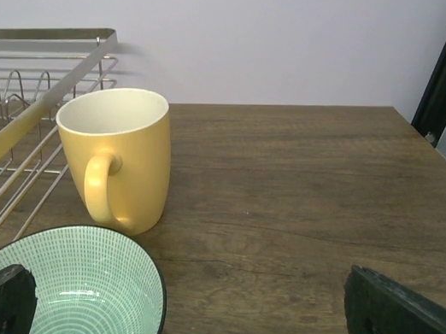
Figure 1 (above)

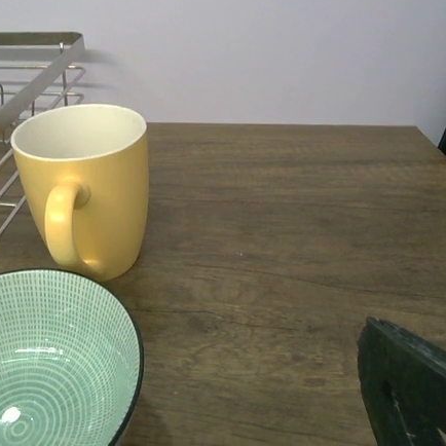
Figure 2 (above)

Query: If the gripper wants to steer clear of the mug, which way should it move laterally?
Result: right
